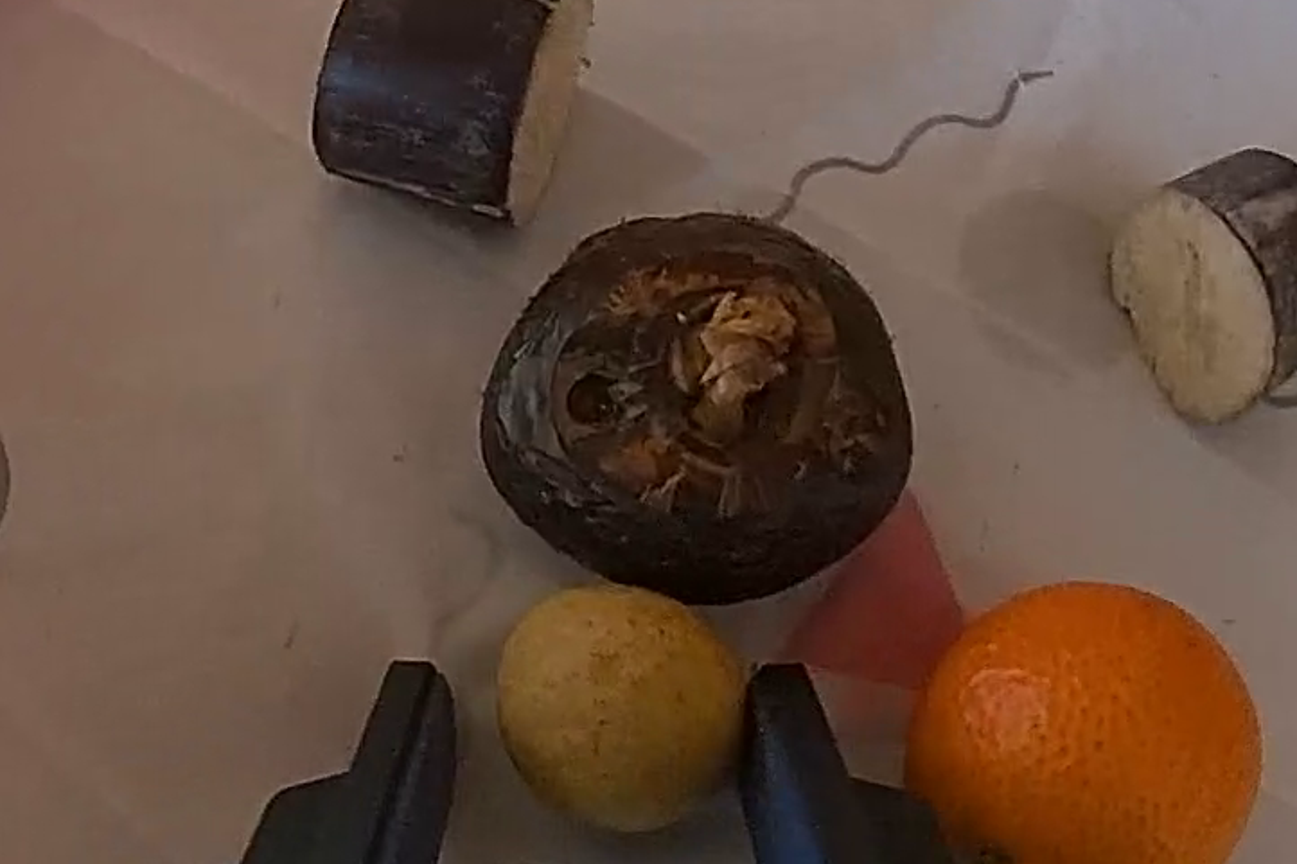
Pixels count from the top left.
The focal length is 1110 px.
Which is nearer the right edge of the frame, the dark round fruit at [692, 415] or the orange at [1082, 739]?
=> the orange
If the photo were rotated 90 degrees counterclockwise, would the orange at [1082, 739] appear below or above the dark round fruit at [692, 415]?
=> above
